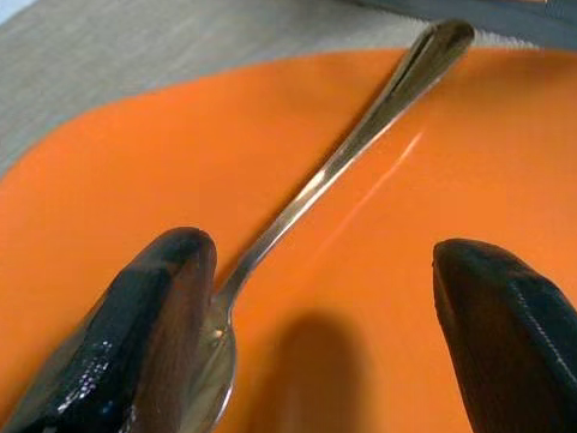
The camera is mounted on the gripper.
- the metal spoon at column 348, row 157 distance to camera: 16.4 cm
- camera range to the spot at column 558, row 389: 6.2 cm
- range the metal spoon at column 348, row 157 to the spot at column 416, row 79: 3.8 cm
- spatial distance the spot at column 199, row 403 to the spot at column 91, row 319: 5.8 cm
